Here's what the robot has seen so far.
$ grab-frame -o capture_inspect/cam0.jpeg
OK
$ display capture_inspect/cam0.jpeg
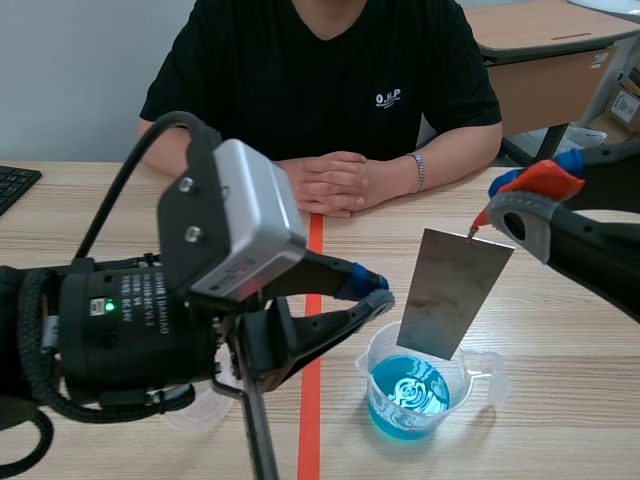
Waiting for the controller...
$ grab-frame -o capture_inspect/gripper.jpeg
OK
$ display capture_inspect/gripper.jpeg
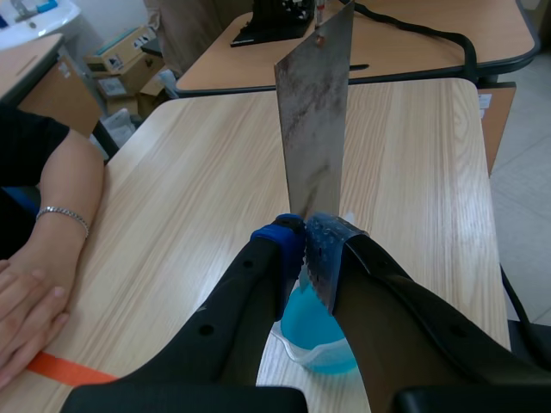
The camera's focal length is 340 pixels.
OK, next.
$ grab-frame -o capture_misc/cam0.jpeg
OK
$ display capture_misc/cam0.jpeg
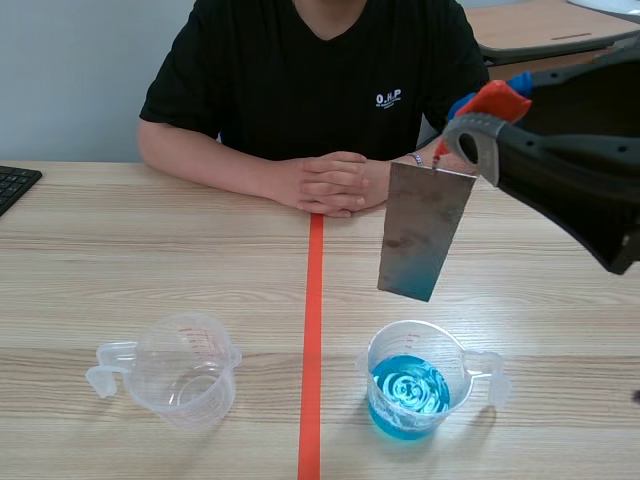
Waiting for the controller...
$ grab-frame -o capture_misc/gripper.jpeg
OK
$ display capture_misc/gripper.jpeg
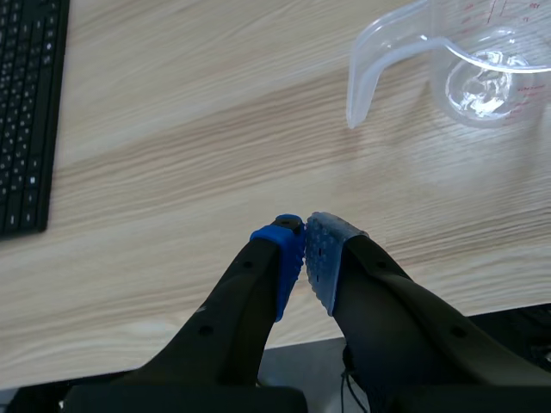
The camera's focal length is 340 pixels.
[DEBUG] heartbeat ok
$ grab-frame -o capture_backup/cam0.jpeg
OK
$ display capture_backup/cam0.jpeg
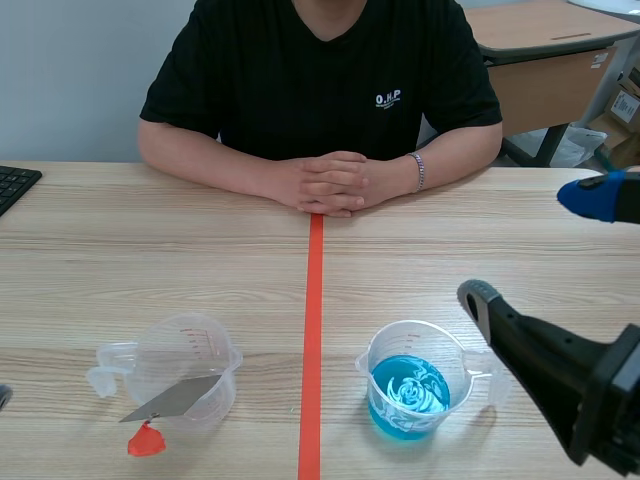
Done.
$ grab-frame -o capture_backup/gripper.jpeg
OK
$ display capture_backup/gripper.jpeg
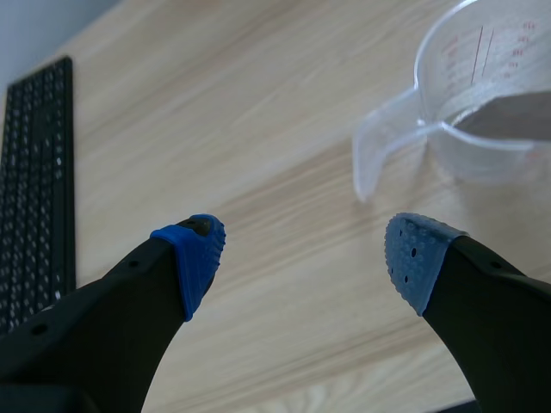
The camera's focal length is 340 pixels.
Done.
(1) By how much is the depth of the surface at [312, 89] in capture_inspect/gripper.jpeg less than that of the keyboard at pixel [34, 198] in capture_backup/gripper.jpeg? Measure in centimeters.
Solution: 29.3 cm
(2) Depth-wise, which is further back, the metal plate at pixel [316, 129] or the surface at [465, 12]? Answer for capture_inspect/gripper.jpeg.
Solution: The surface at [465, 12]
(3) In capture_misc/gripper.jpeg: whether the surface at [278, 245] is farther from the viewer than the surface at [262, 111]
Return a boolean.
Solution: False
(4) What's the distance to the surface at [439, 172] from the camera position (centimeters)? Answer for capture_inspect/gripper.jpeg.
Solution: Approx. 40.0 cm
